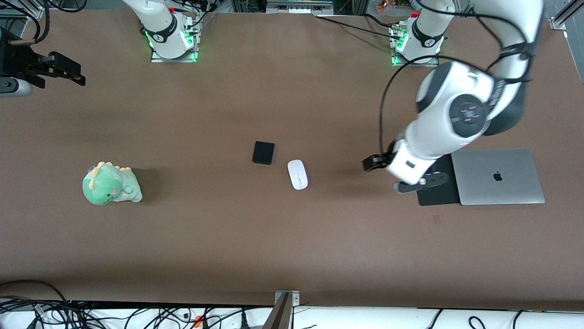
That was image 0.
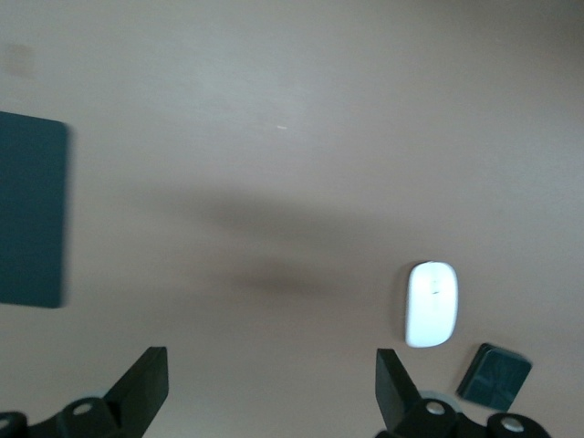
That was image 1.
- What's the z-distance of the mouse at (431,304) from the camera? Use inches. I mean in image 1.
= 16.9
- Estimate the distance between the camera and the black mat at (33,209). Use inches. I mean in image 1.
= 14.7
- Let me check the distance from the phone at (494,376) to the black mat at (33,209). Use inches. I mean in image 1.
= 23.5
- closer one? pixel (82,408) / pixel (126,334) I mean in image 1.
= pixel (82,408)
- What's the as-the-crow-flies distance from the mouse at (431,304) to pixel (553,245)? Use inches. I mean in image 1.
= 7.1
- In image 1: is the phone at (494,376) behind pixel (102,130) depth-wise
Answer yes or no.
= yes
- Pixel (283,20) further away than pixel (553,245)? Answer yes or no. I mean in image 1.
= no
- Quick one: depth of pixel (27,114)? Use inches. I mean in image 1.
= 14.0
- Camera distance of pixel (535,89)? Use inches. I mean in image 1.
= 15.8
